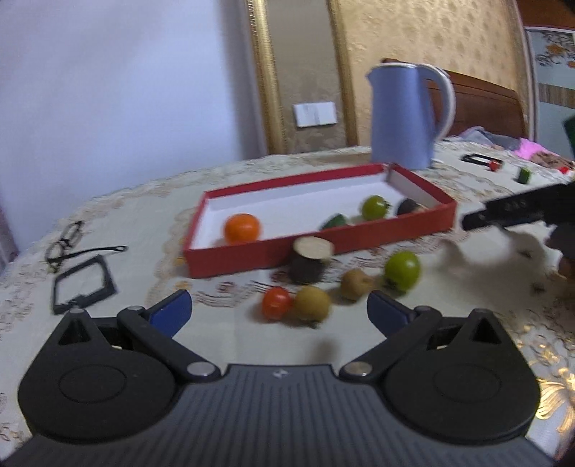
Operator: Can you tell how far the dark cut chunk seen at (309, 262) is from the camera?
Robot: 221 mm.
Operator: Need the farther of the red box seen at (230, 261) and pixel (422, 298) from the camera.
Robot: The red box seen at (230, 261).
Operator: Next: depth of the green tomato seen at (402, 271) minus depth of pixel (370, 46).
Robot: -787 mm.
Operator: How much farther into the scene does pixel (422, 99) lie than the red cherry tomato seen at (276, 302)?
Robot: 260 mm.
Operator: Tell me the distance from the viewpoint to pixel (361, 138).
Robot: 1108 mm.
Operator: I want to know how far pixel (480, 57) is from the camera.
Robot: 1244 mm.
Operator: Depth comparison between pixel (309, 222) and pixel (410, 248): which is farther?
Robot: Pixel (309, 222).
